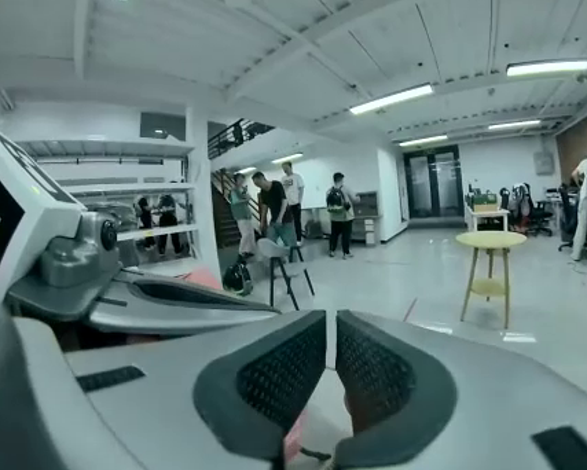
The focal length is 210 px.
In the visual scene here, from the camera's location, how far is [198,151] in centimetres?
236.6

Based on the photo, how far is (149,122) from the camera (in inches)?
259.23

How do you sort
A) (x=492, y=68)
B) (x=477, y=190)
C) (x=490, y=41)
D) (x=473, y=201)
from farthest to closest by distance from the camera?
(x=477, y=190) > (x=473, y=201) > (x=492, y=68) > (x=490, y=41)

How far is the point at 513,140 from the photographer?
304.2 centimetres

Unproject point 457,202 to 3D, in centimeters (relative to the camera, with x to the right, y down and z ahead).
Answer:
(432.7, -77.5, 441.2)

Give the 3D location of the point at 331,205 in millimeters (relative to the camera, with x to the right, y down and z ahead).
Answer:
(731, -565, 3901)

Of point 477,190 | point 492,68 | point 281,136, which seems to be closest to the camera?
point 492,68

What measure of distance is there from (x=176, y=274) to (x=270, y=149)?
4122 millimetres

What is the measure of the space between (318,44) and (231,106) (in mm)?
1778

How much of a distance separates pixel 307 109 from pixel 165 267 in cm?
344.3

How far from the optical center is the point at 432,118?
362.1 centimetres

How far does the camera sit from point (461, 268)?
2.419 metres

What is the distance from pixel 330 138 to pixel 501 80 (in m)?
3.671

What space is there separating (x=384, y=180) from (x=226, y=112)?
3.781 meters

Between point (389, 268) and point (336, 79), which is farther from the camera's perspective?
point (389, 268)

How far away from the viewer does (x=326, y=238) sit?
16.505ft

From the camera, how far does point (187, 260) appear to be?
259.4 centimetres

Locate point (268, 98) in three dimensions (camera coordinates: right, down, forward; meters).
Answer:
(-0.485, -2.237, 3.030)

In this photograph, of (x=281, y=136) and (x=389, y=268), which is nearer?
(x=389, y=268)

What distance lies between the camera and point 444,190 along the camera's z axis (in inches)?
179.96

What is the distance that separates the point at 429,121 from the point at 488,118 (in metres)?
1.435

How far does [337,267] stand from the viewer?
11.643 ft

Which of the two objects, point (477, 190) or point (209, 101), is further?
point (477, 190)
